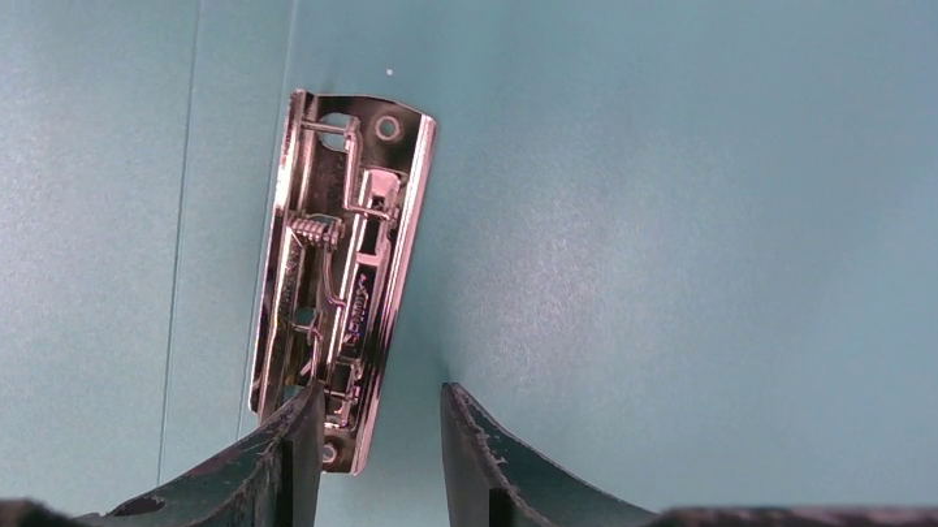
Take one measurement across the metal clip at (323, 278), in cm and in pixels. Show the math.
Actual span ≈ 3.4 cm
Endpoints: (264, 267), (401, 294)
Span in the image = sqrt((401 - 264)^2 + (294 - 267)^2) = 140 px
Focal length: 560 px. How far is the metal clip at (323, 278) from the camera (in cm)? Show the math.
Distance = focal length * actual span / span in the image = 560 * 3.4 / 140 = 13.6 cm
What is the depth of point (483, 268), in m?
0.145
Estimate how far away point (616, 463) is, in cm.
16.3
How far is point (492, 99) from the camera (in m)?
0.133
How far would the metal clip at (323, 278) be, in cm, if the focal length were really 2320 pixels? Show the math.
Distance = focal length * actual span / span in the image = 2320 * 3.4 / 140 = 56.3 cm
